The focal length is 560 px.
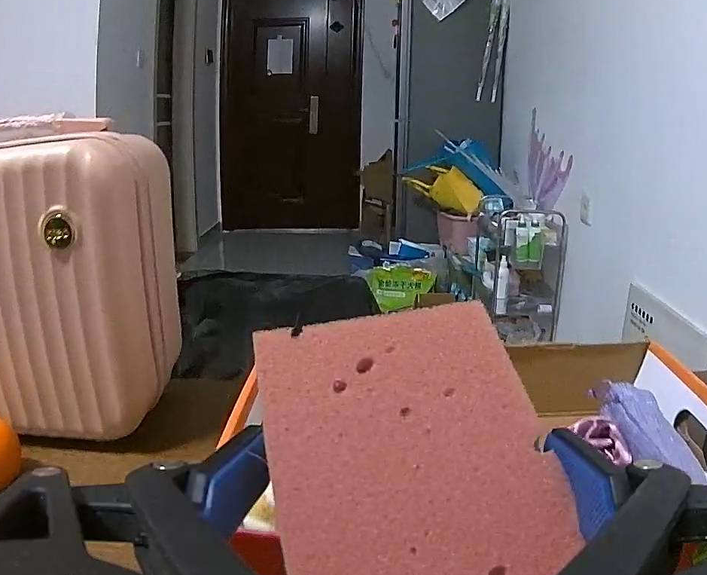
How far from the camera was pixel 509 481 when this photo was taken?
4.73 inches

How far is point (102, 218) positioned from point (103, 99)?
2.500 meters

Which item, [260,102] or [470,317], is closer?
[470,317]

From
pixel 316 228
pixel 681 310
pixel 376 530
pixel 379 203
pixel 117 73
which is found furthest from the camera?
pixel 316 228

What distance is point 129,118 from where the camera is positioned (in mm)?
2815

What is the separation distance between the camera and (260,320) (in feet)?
4.019

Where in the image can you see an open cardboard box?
(587, 369)

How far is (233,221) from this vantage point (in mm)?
4841

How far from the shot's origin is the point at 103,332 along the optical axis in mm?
376

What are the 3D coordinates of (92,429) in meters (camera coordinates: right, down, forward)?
(-0.206, 0.109, 0.399)

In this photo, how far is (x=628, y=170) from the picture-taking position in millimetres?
1432

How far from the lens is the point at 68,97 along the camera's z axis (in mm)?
2343

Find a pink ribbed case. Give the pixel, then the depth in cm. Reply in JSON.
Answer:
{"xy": [15, 286], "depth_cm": 36.3}

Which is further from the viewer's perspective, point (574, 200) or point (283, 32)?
point (283, 32)

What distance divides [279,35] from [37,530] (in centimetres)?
480.3

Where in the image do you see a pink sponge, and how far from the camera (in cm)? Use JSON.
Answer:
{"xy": [406, 445], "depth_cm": 12.9}

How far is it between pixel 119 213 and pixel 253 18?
14.908ft

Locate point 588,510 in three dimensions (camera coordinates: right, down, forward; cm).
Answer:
(5.0, 4.8, 10.7)

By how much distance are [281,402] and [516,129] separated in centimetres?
269.8

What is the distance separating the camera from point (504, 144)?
2.786 metres
